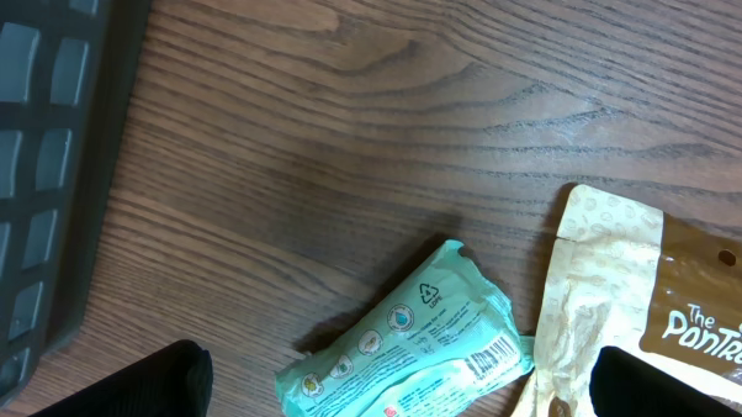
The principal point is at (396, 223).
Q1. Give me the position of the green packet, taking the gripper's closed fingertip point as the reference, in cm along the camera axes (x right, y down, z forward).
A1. (2.0, 2.8, 10.0)

